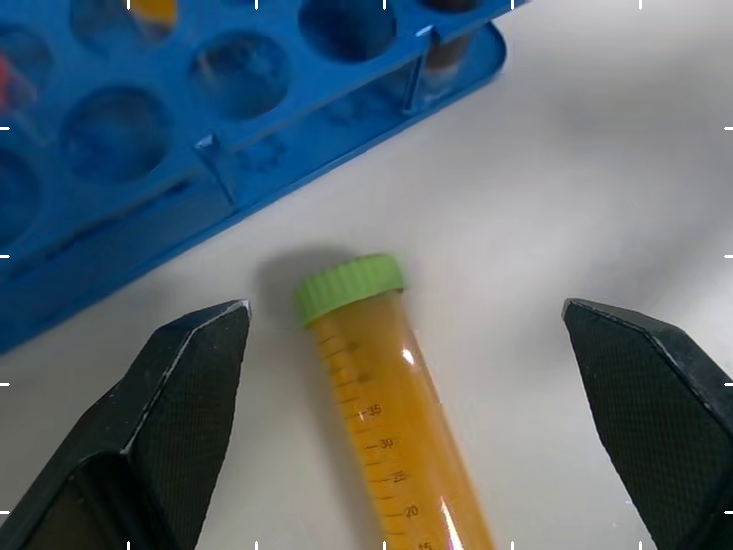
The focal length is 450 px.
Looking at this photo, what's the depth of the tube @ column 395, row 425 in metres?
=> around 0.128 m
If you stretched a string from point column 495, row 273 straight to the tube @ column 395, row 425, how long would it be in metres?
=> around 0.067 m
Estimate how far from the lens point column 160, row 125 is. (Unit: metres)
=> around 0.125 m
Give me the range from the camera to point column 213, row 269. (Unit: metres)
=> around 0.156 m
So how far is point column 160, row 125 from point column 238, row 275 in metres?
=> around 0.054 m
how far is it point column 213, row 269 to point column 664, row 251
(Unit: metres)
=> around 0.167 m
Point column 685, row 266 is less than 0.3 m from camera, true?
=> yes
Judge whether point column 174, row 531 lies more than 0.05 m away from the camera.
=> yes
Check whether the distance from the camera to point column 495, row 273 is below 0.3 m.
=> yes
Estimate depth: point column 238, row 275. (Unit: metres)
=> around 0.156 m
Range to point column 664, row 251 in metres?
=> around 0.171 m
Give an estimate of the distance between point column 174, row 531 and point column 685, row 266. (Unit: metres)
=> around 0.187 m
